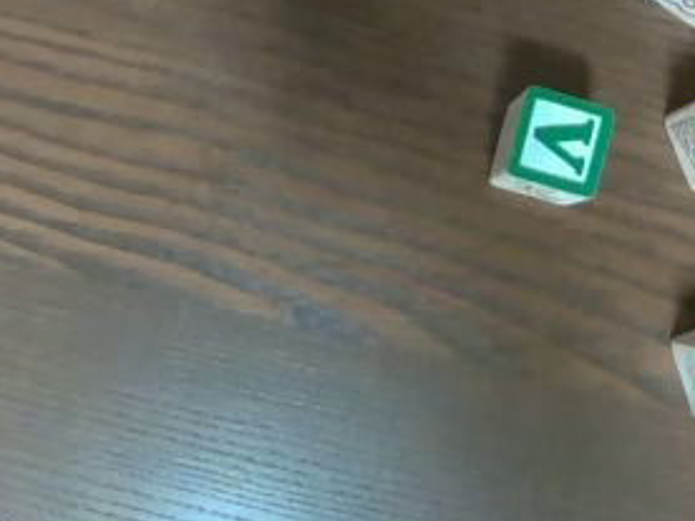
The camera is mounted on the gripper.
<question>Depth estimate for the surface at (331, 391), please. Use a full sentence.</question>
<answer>From the viewpoint of this photo, the surface at (331, 391) is 28.9 centimetres away.</answer>
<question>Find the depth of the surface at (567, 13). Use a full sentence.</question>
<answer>The depth of the surface at (567, 13) is 29.1 centimetres.</answer>
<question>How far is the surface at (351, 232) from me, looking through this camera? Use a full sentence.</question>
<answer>The distance from the camera to the surface at (351, 232) is 29.0 centimetres.</answer>
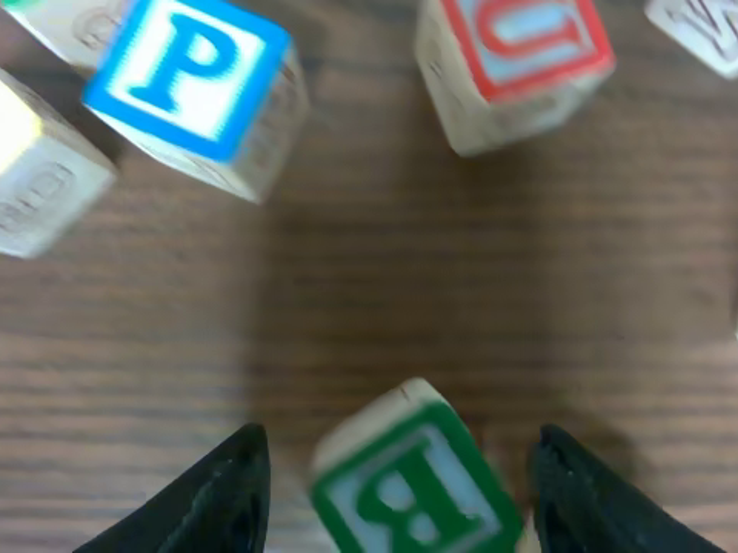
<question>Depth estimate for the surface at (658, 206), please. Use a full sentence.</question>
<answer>From the viewpoint of this photo, the surface at (658, 206) is 12.4 centimetres away.</answer>
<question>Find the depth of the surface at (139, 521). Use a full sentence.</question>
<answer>The depth of the surface at (139, 521) is 6.5 centimetres.</answer>
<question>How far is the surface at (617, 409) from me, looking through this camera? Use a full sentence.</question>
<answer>The distance from the camera to the surface at (617, 409) is 11.9 centimetres.</answer>
